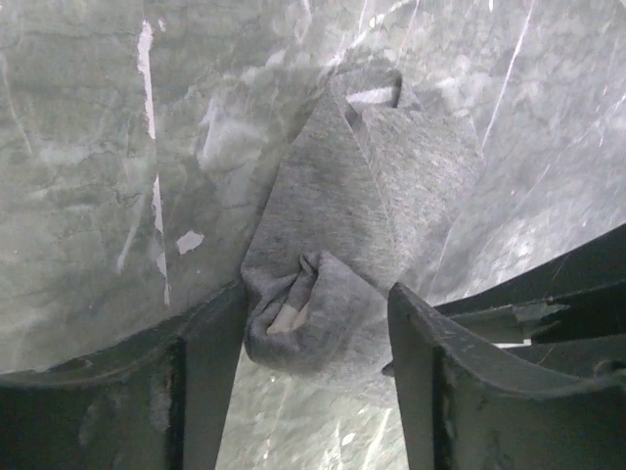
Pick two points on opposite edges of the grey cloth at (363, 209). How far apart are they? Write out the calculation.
Physical size ≈ 12.0 cm
Edges: (301, 374), (409, 91)
Apparent size = √((409 − 301)² + (374 − 91)²) = 303 px
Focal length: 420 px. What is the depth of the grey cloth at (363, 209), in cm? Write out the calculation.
Depth = focal length × physical size / apparent size = 420 × 12.0 / 303 = 16.6 cm
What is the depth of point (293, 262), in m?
0.156
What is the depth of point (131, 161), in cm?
11.9
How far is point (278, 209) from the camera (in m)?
0.150
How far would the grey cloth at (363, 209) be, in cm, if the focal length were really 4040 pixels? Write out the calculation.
Depth = focal length × physical size / apparent size = 4040 × 12.0 / 303 = 160.0 cm
